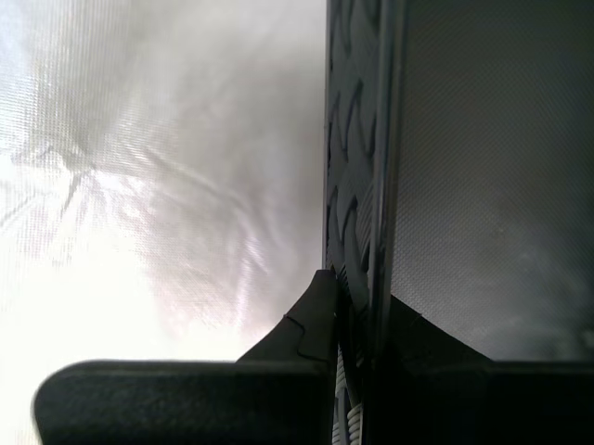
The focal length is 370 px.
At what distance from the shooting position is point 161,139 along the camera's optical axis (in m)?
0.142

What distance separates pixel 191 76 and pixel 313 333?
0.118 metres

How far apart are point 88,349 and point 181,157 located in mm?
86

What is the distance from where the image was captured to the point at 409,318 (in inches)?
2.83

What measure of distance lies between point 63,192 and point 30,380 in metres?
0.075

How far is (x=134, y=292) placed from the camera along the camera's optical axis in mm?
148

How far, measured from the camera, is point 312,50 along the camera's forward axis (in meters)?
0.153

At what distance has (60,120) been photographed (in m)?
0.131

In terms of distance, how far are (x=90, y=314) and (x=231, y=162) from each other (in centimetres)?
8.3

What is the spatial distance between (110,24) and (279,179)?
8.4 centimetres

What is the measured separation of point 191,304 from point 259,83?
0.318 feet

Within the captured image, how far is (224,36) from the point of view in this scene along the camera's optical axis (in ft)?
0.468

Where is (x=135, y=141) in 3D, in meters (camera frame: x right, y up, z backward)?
(-0.065, 0.033, -0.140)

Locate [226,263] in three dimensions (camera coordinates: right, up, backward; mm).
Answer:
(-33, -16, -156)

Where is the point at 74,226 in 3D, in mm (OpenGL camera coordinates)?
(-88, 0, -138)

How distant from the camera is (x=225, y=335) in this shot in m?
0.160

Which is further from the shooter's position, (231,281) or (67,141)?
(231,281)

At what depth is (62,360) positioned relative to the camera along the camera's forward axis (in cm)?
14.3

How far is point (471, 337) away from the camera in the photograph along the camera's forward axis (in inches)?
6.49
